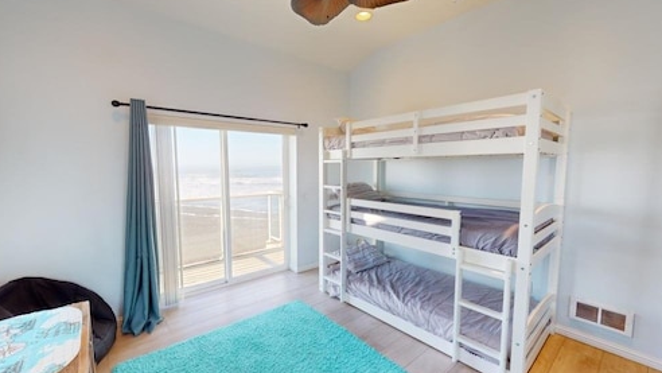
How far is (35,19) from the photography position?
1.99 m

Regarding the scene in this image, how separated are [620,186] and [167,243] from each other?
3.75 meters

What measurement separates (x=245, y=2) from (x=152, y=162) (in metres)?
1.65

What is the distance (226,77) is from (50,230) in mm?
2027

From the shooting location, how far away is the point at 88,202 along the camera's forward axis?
2.27m

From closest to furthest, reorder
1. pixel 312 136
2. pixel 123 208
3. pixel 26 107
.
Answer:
pixel 26 107 → pixel 123 208 → pixel 312 136

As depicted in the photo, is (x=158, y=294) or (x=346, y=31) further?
(x=346, y=31)

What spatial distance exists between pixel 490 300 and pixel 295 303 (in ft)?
5.83

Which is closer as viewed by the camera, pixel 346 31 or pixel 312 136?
pixel 346 31

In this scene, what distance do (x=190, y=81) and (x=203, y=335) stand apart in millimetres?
2313

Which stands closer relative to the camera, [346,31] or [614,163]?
[614,163]

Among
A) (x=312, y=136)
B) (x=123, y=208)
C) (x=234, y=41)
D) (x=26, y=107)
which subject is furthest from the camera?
(x=312, y=136)

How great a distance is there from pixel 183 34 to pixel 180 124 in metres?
0.85

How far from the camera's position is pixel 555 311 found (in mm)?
2515

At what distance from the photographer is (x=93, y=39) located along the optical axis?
2.22 m

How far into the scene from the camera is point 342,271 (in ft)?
9.73

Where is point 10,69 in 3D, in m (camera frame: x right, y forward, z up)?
(-2.27, 1.91, 0.82)

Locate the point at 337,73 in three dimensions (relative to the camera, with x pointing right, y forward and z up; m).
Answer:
(0.06, 3.97, 1.54)

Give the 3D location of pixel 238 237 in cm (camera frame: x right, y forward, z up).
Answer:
(-117, 351, -64)

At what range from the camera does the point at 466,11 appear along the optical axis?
2.86 meters

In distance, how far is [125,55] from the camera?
237 centimetres

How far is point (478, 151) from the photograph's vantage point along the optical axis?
1928mm

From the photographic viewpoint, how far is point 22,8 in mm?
1939
